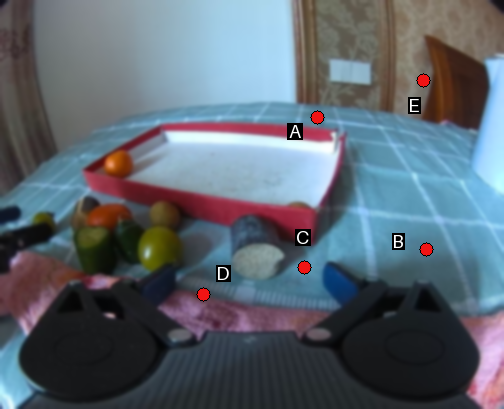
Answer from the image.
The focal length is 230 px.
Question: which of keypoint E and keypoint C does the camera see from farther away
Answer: keypoint E

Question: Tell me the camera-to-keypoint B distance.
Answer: 15.8 centimetres

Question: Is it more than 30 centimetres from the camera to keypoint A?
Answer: yes

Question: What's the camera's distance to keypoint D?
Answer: 14.7 centimetres

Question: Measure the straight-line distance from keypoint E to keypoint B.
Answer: 106.0 centimetres

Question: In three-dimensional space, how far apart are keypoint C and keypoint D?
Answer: 7.2 centimetres

